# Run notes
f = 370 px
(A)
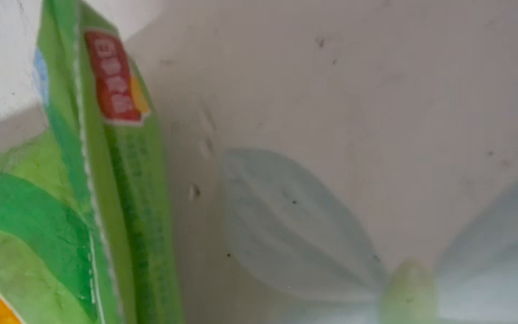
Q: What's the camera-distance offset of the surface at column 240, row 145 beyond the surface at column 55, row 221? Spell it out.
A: Twenty-one millimetres.
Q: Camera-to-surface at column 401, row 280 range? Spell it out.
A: One hundred twelve millimetres.
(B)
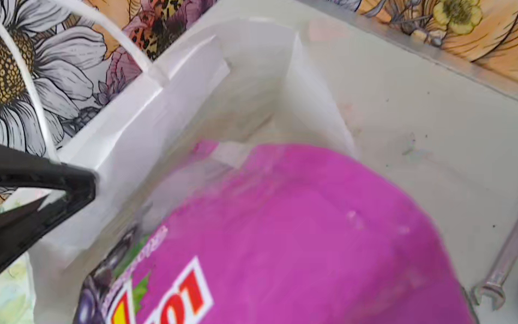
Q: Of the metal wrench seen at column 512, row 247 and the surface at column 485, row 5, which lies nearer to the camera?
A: The metal wrench seen at column 512, row 247.
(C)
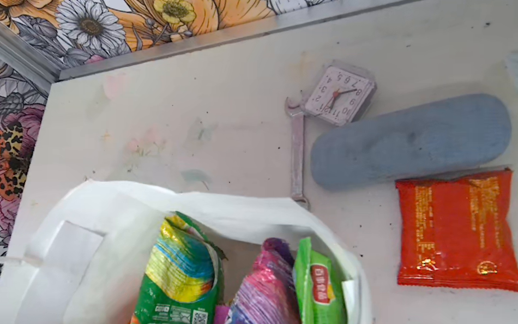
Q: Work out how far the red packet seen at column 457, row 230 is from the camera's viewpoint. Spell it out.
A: Three hundred seventy-three millimetres.
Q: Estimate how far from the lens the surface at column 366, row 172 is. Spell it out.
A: Four hundred five millimetres.
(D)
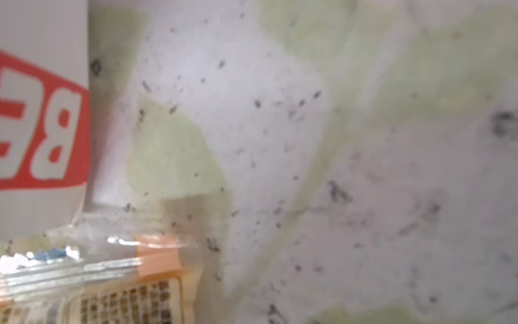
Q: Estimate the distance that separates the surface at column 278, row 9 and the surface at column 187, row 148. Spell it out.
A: Thirty-three millimetres.
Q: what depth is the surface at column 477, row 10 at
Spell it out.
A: Eighty-four millimetres.
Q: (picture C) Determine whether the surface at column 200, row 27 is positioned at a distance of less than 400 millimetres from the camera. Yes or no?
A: No.
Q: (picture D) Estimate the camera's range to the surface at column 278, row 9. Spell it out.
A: Eighty-six millimetres.
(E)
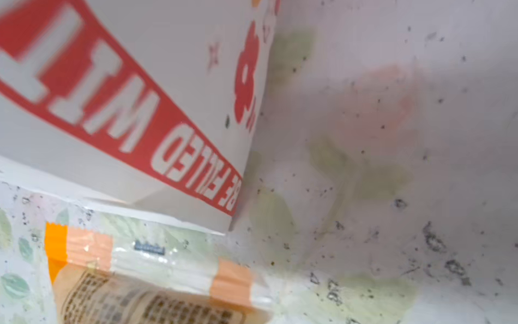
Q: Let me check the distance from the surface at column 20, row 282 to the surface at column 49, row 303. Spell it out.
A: Thirty-seven millimetres.
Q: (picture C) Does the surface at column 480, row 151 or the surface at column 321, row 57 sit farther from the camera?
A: The surface at column 321, row 57.
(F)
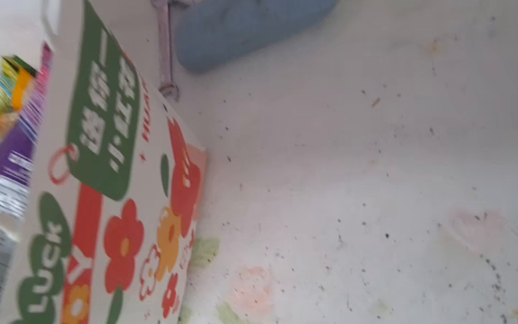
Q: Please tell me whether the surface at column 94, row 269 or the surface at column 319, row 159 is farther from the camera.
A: The surface at column 319, row 159.
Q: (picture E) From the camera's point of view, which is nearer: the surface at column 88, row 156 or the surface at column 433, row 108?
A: The surface at column 88, row 156.
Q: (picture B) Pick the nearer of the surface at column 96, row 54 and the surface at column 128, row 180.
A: The surface at column 128, row 180.
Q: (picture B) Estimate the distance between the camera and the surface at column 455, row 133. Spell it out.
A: Five hundred forty-seven millimetres.
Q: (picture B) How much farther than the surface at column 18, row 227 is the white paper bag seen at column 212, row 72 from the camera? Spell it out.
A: Fifty-six millimetres.
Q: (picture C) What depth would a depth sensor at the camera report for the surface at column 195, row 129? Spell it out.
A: Five hundred forty millimetres.
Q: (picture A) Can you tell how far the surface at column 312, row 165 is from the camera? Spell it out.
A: One hundred sixteen millimetres.
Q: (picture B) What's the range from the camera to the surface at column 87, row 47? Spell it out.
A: Five hundred seventy millimetres.
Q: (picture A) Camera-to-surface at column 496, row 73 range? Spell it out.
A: One hundred six millimetres.
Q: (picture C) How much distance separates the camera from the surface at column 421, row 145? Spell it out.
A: Three hundred ninety-five millimetres.
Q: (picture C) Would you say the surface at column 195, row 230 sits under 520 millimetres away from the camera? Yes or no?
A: Yes.
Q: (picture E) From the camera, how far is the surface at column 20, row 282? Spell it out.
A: Two hundred sixty-one millimetres.
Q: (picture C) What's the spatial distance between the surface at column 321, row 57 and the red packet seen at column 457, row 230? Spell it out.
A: Two hundred forty-one millimetres.
